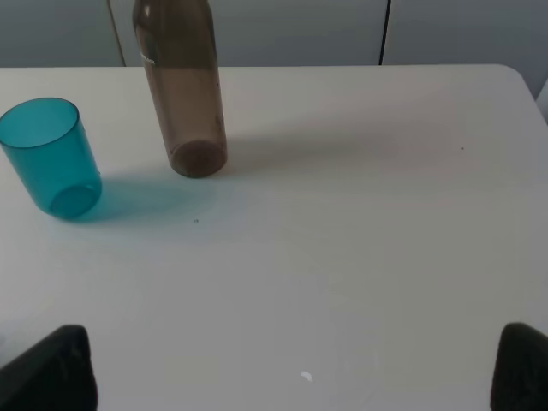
In this picture, how far from the camera is the bottle located at (182, 94)?
a: 431 millimeters b: 610 millimeters c: 861 millimeters
a
In this picture, how far from the camera is the spot at (351, 378)?
a: 226 millimeters b: 380 millimeters
b
In this picture, how far from the camera is the spot at (402, 127)?
a: 292 millimeters b: 1106 millimeters c: 150 millimeters d: 568 millimeters
d
In this picture, how far from the camera is the spot at (206, 71)?
a: 234 millimeters b: 424 millimeters
b
